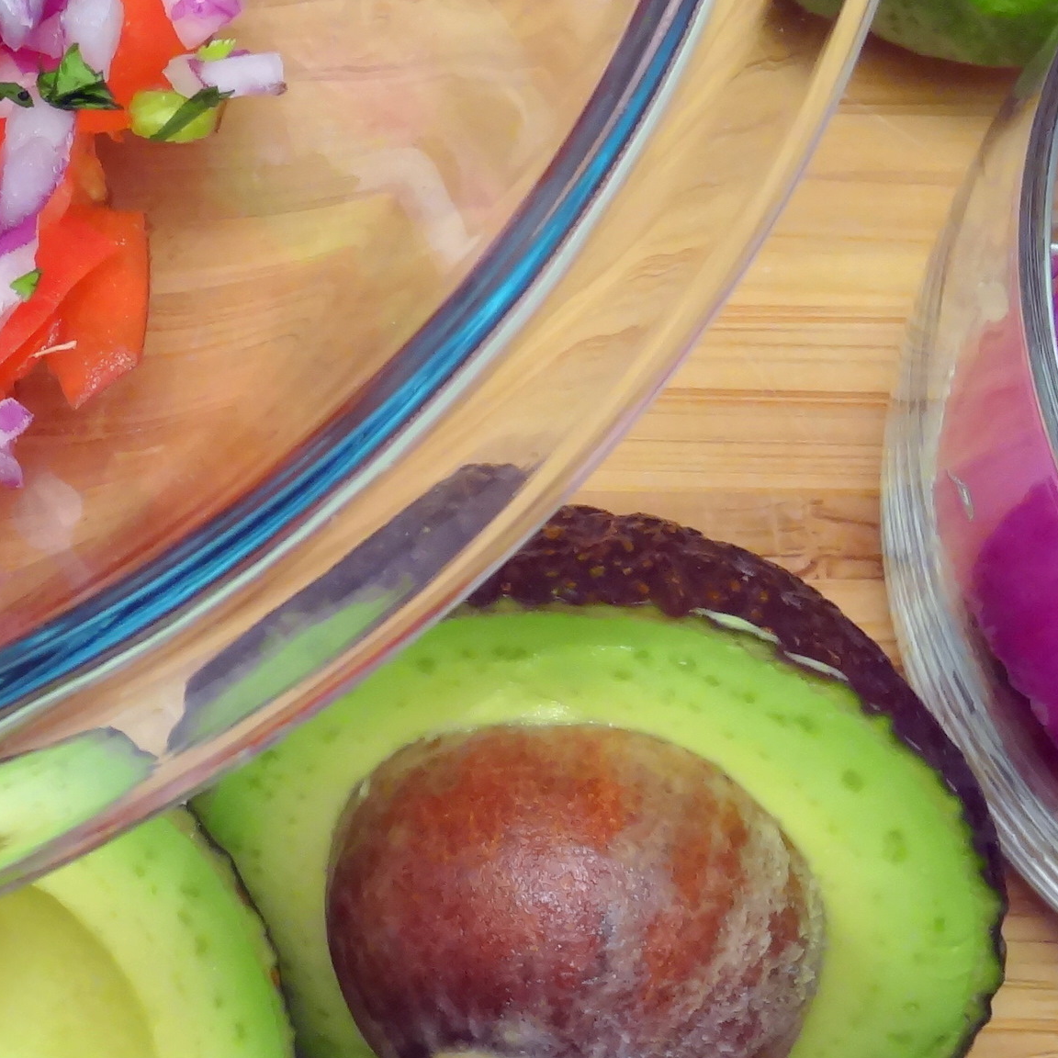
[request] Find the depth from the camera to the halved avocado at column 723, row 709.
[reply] Maybe 30.7 cm.
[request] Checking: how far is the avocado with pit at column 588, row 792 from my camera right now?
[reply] The avocado with pit at column 588, row 792 sits about 30.0 cm away.
